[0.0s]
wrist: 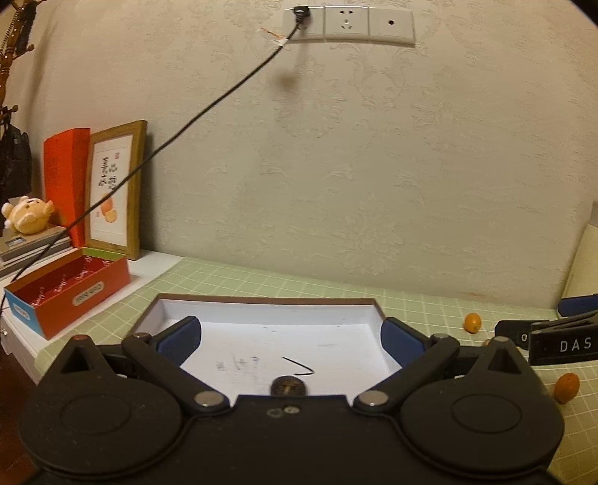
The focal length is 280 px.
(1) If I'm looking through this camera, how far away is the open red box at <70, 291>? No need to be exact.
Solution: about 14 in
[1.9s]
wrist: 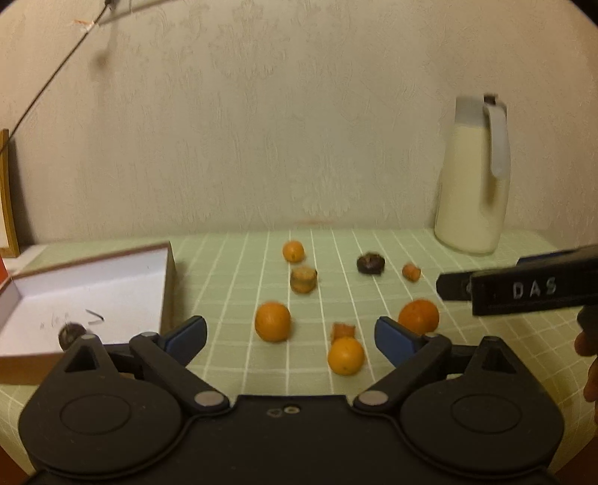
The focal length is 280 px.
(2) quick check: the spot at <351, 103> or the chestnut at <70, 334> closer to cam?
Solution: the chestnut at <70, 334>
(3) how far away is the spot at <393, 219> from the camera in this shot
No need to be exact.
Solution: about 21 in
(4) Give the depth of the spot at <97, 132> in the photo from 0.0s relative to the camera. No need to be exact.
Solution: about 24 in
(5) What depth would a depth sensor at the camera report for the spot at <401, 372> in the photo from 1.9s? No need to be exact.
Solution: about 3 in
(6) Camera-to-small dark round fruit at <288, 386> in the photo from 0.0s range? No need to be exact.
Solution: about 10 in
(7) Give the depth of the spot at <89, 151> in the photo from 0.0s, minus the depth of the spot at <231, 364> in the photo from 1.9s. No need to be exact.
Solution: 15 in
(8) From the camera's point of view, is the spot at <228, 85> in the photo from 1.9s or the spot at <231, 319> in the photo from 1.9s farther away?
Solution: the spot at <228, 85> in the photo from 1.9s
